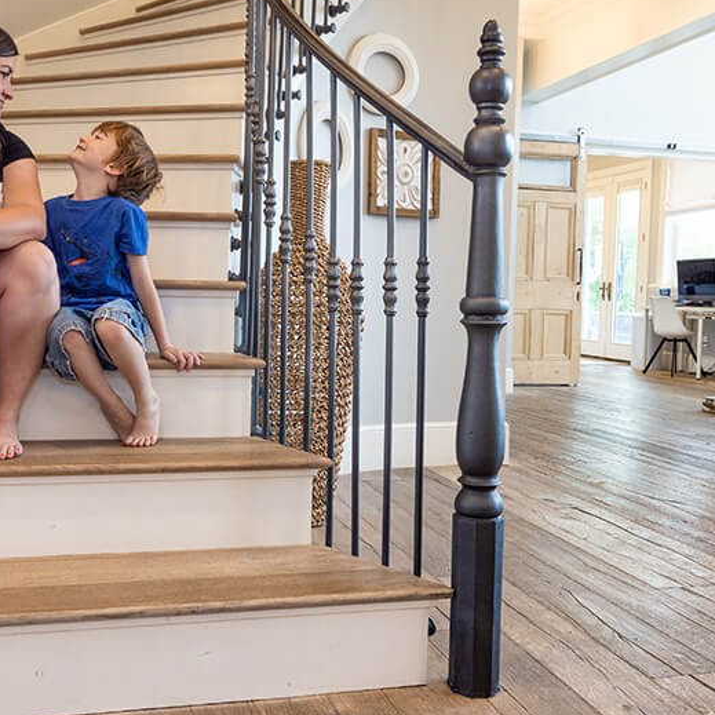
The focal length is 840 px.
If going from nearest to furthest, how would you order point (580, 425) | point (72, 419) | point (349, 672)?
1. point (349, 672)
2. point (72, 419)
3. point (580, 425)

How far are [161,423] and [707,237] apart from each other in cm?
888

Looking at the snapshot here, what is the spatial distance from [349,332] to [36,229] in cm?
116

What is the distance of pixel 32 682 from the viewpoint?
1.36 m

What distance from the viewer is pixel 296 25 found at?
193cm

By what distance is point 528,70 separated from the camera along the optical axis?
768 cm

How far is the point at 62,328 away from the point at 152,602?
651 mm

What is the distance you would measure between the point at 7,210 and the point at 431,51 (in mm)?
2338

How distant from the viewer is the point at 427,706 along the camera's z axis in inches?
58.6

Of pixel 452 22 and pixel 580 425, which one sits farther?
pixel 580 425

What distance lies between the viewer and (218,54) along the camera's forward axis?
3260 millimetres

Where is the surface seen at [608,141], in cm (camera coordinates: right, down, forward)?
(237, -205, 799)

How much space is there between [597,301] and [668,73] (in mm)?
3983

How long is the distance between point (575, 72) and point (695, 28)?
4.09ft

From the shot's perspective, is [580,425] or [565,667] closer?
[565,667]

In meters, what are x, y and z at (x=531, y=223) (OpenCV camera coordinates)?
(1.60, -1.24, 7.80)

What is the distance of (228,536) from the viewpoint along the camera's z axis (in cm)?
168

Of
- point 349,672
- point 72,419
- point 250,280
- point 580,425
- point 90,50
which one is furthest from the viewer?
point 580,425

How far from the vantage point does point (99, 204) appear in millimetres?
1952

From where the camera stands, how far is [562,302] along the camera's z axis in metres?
7.92

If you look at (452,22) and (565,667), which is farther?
(452,22)

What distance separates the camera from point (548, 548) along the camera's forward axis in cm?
250

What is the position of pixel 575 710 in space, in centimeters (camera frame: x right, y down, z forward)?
(38, 62, 151)
